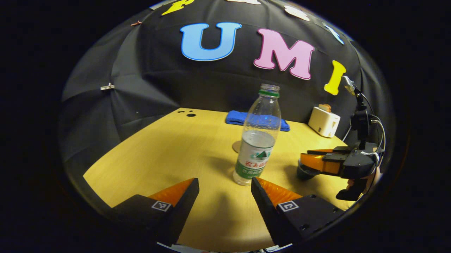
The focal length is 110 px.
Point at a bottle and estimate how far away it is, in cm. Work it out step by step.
Pixel: (262, 122)
Edges: (242, 129), (275, 140)
Size in the image = √((275 − 242)² + (140 − 129)²) = 35 px
Physical size ≈ 5.4 cm
Distance = focal length × physical size ÷ size in the image = 110 × 5.4 ÷ 35 = 17.0 cm
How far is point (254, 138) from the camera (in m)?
0.17
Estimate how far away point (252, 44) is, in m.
0.39
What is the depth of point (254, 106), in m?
0.16
